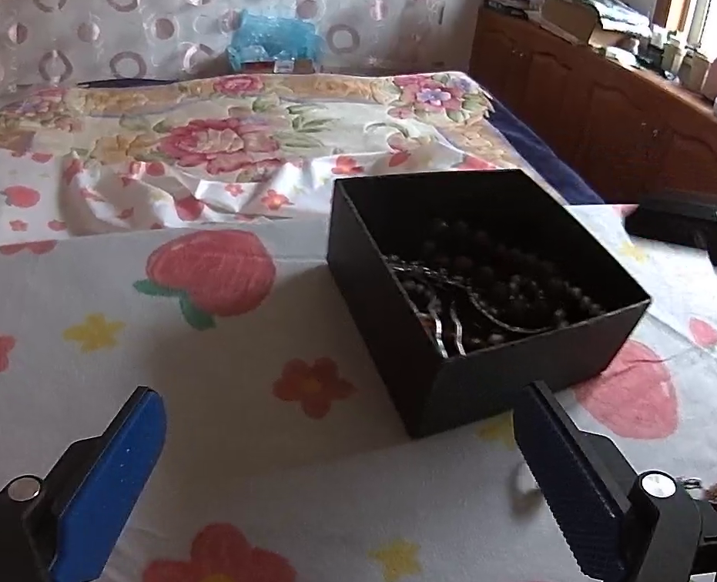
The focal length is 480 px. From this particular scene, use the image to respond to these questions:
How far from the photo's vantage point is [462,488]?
0.186m

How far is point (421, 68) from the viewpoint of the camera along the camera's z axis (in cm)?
204.7

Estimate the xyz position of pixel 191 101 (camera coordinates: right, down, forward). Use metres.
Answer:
(-0.441, -0.498, 1.125)

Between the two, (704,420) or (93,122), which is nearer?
(704,420)

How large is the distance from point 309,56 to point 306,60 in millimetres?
40

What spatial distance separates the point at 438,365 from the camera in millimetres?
166

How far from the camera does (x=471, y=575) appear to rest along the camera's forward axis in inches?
6.18

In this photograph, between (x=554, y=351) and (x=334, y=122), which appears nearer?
(x=554, y=351)

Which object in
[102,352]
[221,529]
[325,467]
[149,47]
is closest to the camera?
[221,529]

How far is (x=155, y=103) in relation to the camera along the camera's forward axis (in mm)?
1096

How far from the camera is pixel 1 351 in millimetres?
198

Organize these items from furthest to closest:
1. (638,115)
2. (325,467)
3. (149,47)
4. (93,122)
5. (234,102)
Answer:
(149,47)
(638,115)
(234,102)
(93,122)
(325,467)

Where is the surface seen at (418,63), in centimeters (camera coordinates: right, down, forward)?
(29.0, -106.1, 203.2)

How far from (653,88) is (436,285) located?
1.449 meters

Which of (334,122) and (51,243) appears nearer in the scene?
(51,243)

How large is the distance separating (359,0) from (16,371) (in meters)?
2.044

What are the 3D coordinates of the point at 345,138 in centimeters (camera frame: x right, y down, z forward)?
(-2.9, -34.9, 105.2)

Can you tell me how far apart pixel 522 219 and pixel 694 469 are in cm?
18.6

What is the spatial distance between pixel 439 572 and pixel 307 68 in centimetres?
185.1

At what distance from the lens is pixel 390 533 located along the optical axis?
0.553ft

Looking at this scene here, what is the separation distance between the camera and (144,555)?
14.6 centimetres

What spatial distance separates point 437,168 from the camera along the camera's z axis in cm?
83.5

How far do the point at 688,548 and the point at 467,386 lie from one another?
130 millimetres
